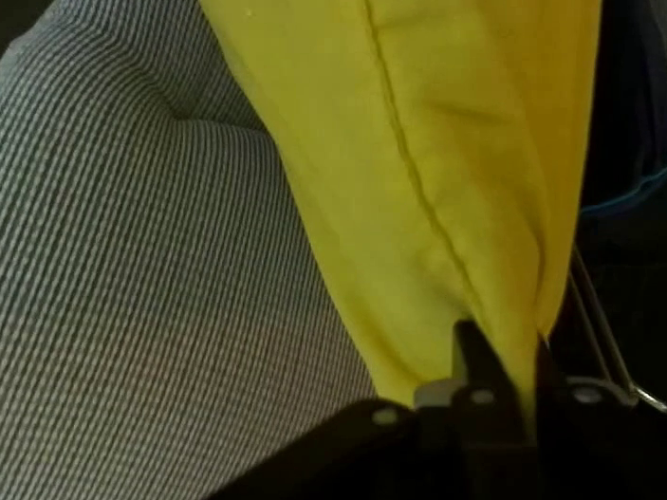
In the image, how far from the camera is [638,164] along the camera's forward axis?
635mm

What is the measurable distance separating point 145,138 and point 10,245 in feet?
0.323

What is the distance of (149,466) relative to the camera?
427 millimetres

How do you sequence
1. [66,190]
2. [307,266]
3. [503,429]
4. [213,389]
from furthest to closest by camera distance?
[307,266], [213,389], [66,190], [503,429]

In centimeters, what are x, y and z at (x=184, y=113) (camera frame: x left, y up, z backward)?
(9.5, 8.7, -45.7)

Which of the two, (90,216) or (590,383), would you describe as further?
(90,216)

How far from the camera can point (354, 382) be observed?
48.7 cm

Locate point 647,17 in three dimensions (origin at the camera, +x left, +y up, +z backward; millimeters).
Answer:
(-273, 202, -599)

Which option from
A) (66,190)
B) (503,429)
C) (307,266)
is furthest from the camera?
(307,266)

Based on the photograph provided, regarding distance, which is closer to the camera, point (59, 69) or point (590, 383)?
point (590, 383)

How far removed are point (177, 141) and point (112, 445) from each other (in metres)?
0.187

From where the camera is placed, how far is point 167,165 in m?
0.431

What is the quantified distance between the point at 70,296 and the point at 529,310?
1.015ft

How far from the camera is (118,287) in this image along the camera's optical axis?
1.323 feet

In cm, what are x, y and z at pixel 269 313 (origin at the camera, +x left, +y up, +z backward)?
(4.1, -4.2, -45.4)

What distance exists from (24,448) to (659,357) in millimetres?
901

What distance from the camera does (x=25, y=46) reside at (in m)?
0.437

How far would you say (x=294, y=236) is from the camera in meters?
0.473

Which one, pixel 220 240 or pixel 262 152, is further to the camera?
pixel 262 152

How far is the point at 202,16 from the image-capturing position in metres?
0.467

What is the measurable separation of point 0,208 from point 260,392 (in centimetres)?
18.5

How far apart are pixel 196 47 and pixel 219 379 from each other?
0.213m

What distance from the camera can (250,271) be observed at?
0.449 metres
